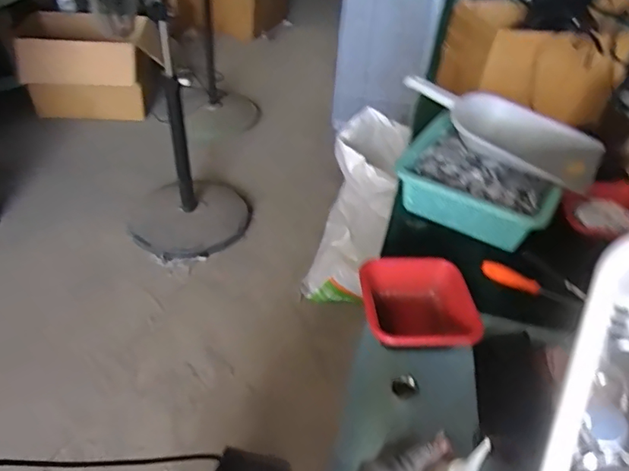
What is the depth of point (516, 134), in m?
0.949
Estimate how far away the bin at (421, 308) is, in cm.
73.8
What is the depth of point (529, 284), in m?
0.805
